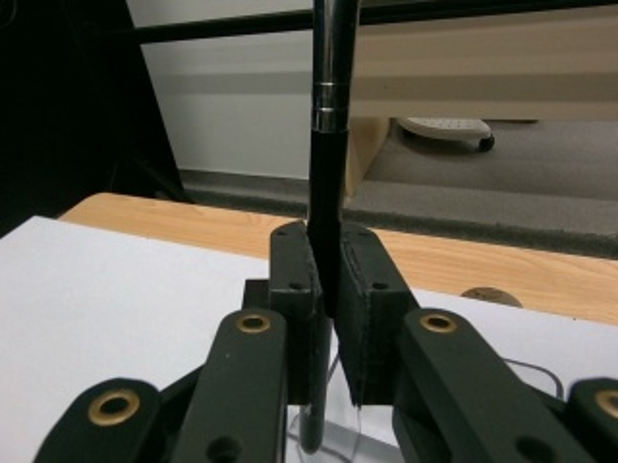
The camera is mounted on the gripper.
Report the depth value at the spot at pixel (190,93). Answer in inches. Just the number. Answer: 61.4
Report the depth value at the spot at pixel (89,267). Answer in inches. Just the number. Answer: 16.9
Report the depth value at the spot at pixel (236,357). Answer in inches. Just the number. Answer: 2.4
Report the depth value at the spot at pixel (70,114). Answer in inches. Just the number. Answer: 52.6
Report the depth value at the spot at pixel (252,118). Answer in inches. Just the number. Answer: 60.0
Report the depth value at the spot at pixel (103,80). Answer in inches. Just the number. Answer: 51.8
